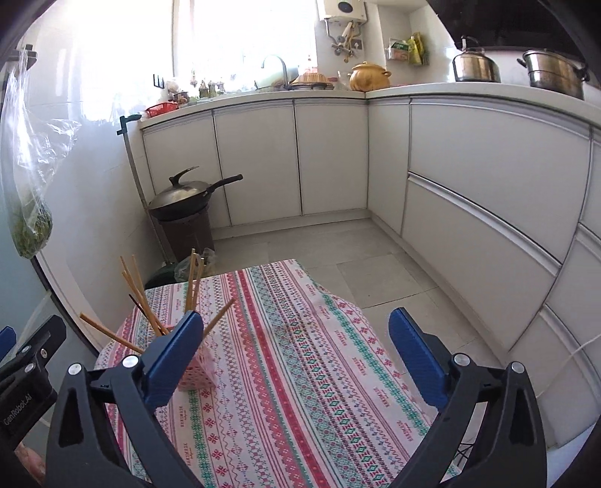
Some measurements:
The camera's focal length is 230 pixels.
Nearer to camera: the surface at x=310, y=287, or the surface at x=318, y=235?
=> The surface at x=310, y=287
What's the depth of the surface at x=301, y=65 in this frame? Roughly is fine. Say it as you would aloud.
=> Four feet
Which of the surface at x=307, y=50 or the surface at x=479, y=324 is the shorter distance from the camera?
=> The surface at x=479, y=324
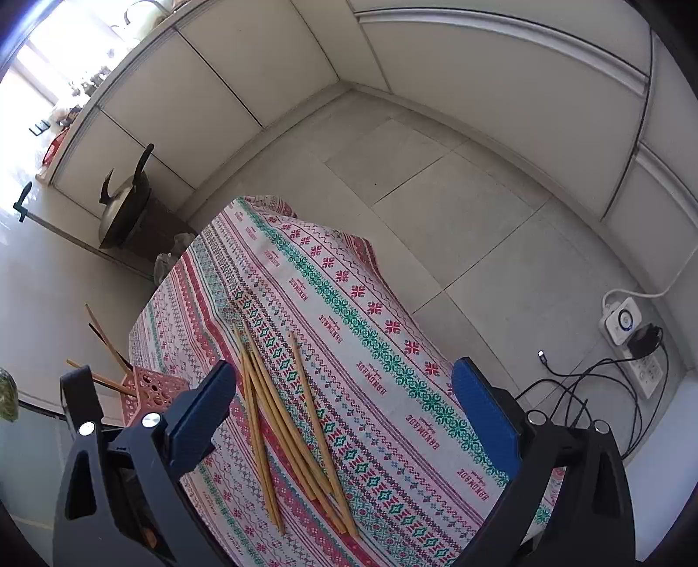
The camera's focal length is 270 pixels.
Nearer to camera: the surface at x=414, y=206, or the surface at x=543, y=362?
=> The surface at x=543, y=362
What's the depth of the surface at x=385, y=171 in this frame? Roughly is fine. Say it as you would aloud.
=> Two feet
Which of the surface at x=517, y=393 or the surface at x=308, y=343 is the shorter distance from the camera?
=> The surface at x=308, y=343
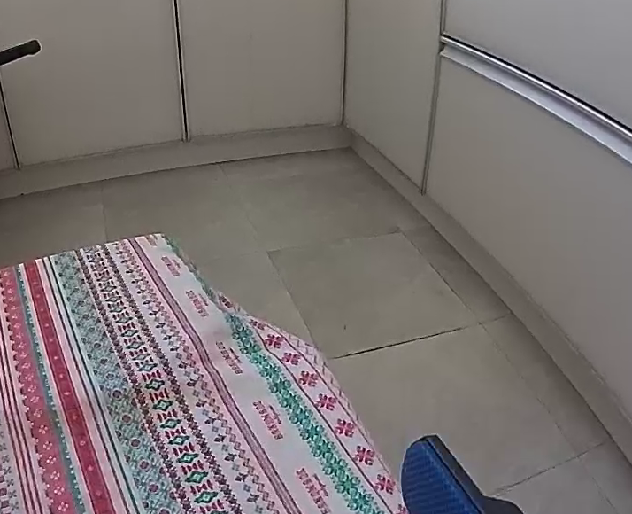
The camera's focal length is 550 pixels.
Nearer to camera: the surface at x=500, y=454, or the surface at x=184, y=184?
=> The surface at x=500, y=454
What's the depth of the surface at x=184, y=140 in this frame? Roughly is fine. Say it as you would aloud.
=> Four feet
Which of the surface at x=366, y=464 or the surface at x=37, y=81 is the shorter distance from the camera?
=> The surface at x=366, y=464
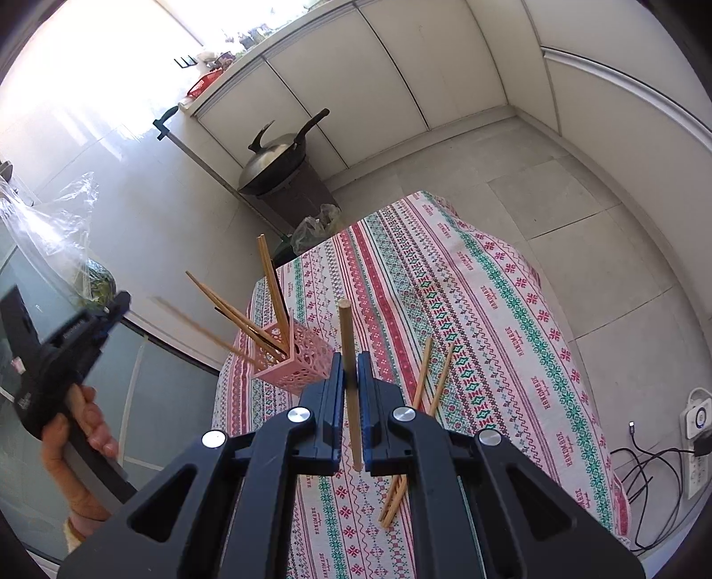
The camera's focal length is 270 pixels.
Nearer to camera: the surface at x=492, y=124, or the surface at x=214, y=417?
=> The surface at x=214, y=417
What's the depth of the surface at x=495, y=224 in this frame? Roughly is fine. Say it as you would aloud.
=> Two feet
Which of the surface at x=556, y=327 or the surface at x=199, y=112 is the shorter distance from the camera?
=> The surface at x=556, y=327
